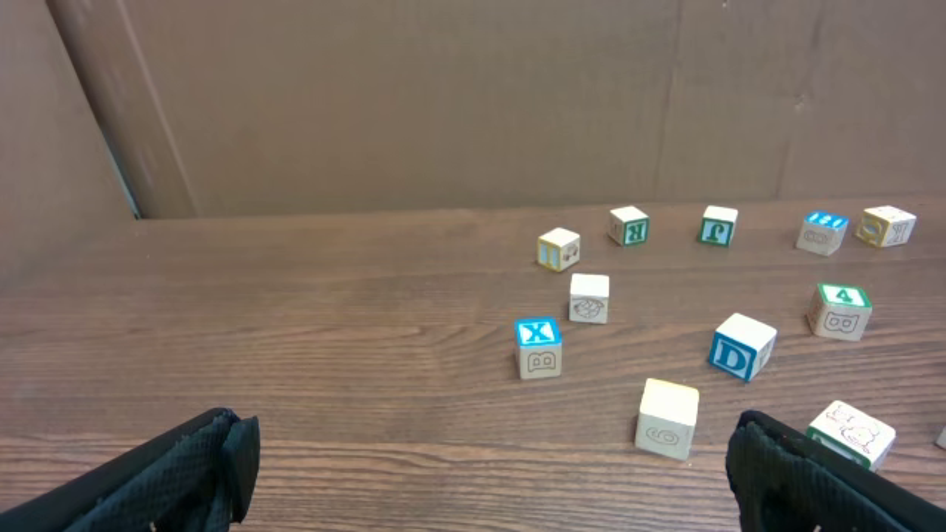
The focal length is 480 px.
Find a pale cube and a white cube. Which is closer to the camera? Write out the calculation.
Pale cube: at (671, 399), depth ≈ 27.8 cm
White cube: at (589, 285), depth ≈ 38.7 cm
Depths: 27.8 < 38.7
Closer: pale cube
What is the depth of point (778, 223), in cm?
52.5
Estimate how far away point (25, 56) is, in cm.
54.8
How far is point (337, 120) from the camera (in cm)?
59.3
